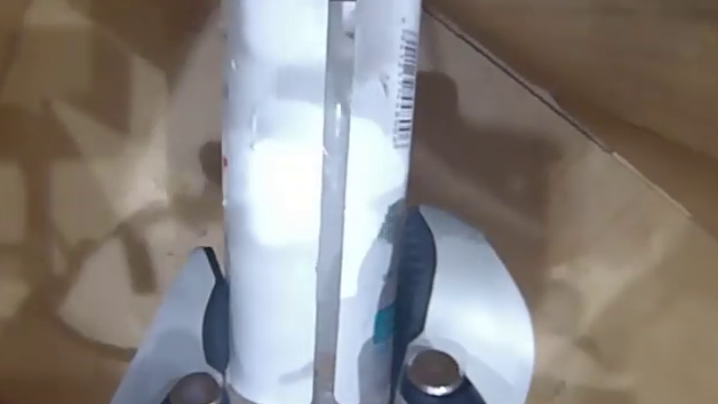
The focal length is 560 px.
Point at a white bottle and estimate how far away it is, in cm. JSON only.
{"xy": [321, 15], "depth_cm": 9.0}
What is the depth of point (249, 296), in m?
0.108
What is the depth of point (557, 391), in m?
0.218
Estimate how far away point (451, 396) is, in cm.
8.4
